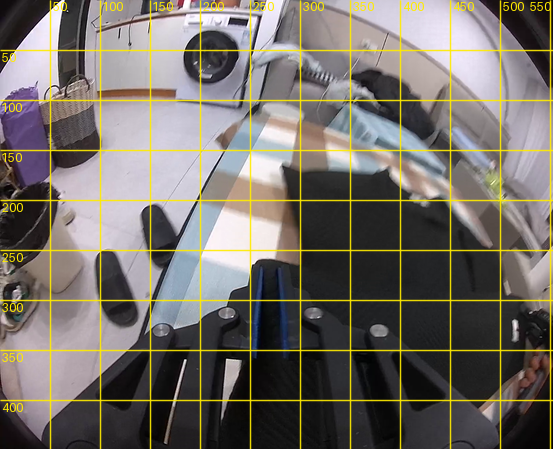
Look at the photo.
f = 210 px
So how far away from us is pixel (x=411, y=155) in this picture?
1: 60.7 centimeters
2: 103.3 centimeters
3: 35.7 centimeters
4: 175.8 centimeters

2

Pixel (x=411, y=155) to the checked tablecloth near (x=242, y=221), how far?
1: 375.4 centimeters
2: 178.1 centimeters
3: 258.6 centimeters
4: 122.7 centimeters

4

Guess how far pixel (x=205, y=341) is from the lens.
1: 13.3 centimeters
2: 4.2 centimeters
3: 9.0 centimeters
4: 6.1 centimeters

4

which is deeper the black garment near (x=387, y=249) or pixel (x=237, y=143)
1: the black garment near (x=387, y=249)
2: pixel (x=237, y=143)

2

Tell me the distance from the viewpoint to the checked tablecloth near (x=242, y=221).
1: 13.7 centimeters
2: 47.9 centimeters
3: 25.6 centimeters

3

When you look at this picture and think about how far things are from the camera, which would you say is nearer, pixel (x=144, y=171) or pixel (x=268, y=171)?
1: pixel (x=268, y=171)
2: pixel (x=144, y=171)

1

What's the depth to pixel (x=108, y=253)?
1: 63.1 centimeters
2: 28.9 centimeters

1

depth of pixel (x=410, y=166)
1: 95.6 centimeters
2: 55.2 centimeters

2

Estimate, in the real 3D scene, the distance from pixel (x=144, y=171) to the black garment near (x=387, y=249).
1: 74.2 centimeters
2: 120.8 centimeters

2

